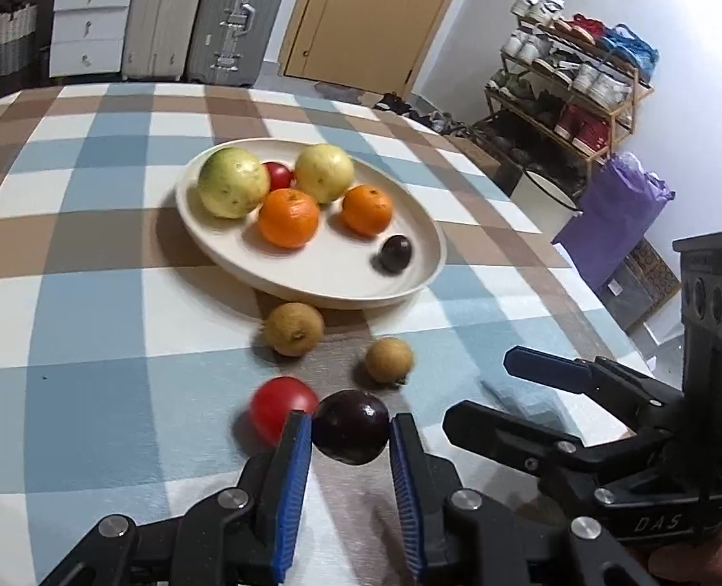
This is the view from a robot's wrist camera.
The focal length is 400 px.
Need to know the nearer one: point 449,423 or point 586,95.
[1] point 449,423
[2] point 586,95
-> 1
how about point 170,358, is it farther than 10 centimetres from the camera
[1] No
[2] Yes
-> 2
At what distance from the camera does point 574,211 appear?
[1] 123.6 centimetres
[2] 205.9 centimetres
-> 1
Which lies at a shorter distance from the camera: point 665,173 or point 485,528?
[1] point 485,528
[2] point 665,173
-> 1
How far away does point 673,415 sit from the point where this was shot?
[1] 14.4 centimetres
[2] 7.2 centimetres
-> 1
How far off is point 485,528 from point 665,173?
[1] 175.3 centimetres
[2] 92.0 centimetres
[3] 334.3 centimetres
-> 1
